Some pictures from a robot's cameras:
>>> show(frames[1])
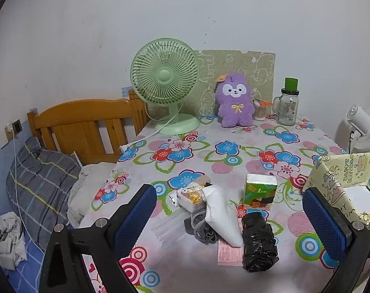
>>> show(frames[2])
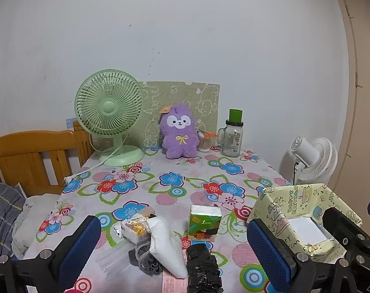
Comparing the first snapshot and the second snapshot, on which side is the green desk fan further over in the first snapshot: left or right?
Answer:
right
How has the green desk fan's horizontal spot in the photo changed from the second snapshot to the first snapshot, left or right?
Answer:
right
